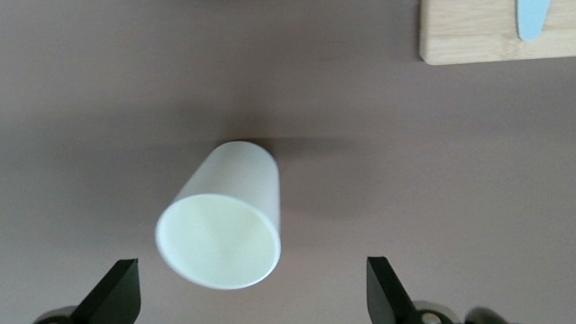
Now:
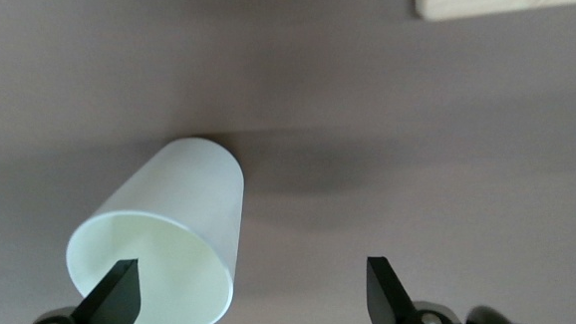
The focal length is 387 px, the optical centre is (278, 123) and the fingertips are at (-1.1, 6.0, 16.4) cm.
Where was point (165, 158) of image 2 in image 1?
[224, 157]
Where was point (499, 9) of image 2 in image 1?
[480, 60]
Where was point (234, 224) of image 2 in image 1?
[276, 209]
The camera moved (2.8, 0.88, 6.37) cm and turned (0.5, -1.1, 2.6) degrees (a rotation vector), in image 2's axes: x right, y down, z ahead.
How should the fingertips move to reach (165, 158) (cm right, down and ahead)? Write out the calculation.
Same point in image 1: (224, 157)
Lens distortion: small
Corrected for the turn = (224, 157) rotated by (-0.5, 1.1, -2.6) degrees = (233, 163)
Shift in x = 233 - 165 = 68 px
Pixels from centre = 233 - 278 = -45 px
Depth = (focal length * move right - pixels from centre * move ahead) / shift = (387 * 2.8 - (-45) * 6.37) / 68 = (1083.6 - (-286.65)) / 68 = 1370.25 / 68 = 20.2 cm
Right of the camera = (x - centre x) * depth / focal length = (165 - 278) * 20.2 / 387 = -5.9 cm
Down from the camera = (y - centre y) * depth / focal length = (158 - 123) * 20.2 / 387 = 1.8 cm
From the fingertips = (right, down, depth) - fingertips = (-5.9, 1.8, 20.2) - (-1.1, 6.0, 16.4) = (-4.8, -4.2, 3.8) cm
Between the fingers? no
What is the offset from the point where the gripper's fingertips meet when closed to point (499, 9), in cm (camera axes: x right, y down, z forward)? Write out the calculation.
Same point in image 1: (480, 60)
Lens distortion: small
Corrected for the turn = (480, 60) rotated by (-0.5, 1.1, -2.6) degrees = (486, 53)
Shift in y = 53 - 9 = 44 px
Pixels from centre = 53 - 123 = -70 px
Depth = (focal length * move down - pixels from centre * move ahead) / shift = (387 * 0.88 - (-70) * 6.37) / 44 = (340.56 - (-445.9)) / 44 = 786.46 / 44 = 17.9 cm
Right of the camera ≈ 10.4 cm
Down from the camera ≈ -5.3 cm
From the fingertips = (right, down, depth) - fingertips = (10.4, -5.3, 17.9) - (-1.1, 6.0, 16.4) = (11.5, -11.3, 1.5) cm
Between the fingers? no
